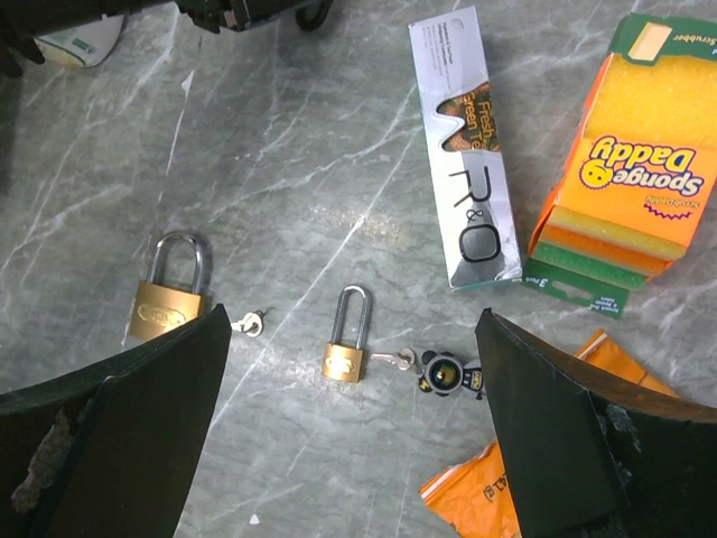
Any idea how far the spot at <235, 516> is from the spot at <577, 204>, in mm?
I get 357 mm.
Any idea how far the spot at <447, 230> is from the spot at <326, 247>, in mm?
I get 109 mm.
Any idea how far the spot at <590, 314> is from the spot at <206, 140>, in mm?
I get 343 mm.
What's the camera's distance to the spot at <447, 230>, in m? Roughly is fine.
It's about 0.29 m away.
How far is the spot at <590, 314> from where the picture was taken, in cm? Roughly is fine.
Roughly 30 cm from the viewpoint.
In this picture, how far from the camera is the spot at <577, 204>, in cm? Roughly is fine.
24 cm from the camera.
